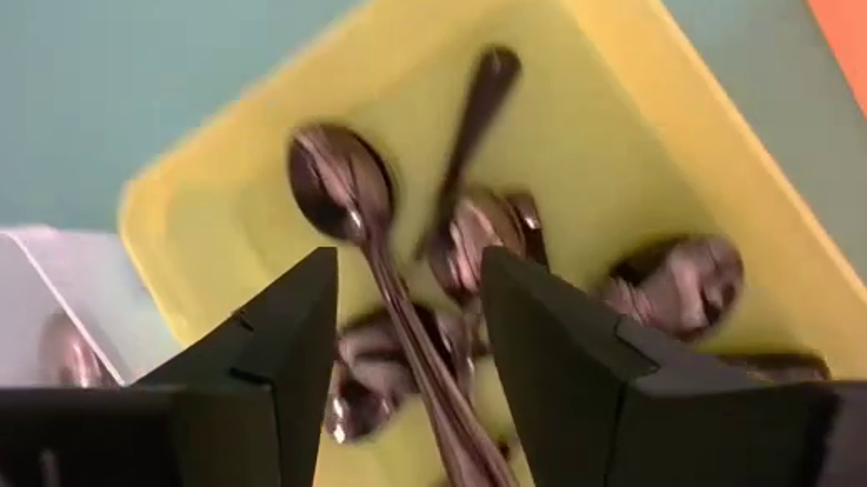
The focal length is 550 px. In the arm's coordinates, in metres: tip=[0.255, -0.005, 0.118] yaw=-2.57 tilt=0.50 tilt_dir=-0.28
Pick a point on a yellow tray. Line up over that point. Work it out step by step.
Yellow tray: pixel (599, 29)
Going straight down, the gripper lands at: (494, 236)
Error right in the picture ≈ 0.038 m
Error up in the picture ≈ 0.078 m
Picture right, in the arm's axes = (cos(yaw), sin(yaw)) = (cos(-2.57), sin(-2.57)) = (-0.841, -0.541)
Picture up, in the arm's axes = (-sin(yaw), cos(yaw)) = (0.541, -0.841)
Move = error right · picture right + error up · picture up = 0.038 · (-0.841, -0.541) + 0.078 · (0.541, -0.841) = (0.010, -0.086) m
Goal = tip + move = (0.255, -0.005) + (0.010, -0.086) = (0.265, -0.091) m
Distance to move = √(0.010² + (-0.086)²) = 0.087 m
Already lined up (within 0.02 m)? 0.087 ≥ 0.02, so no
